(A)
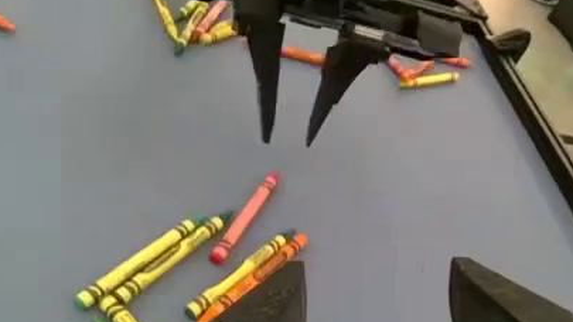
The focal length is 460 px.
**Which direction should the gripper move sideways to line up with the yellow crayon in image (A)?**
left

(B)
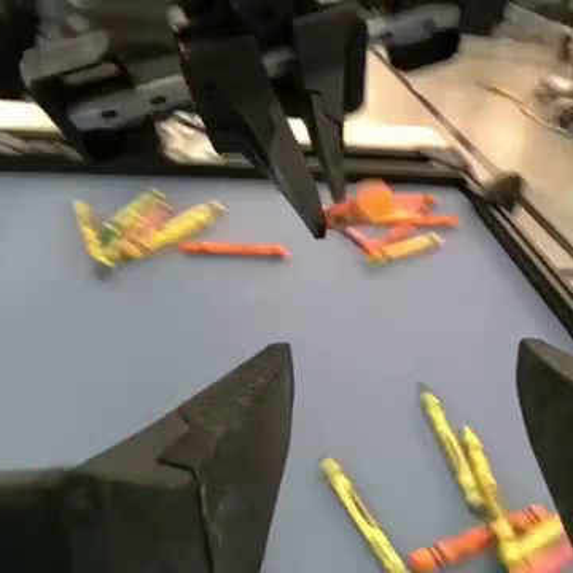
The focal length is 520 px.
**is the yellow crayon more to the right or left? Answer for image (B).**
right

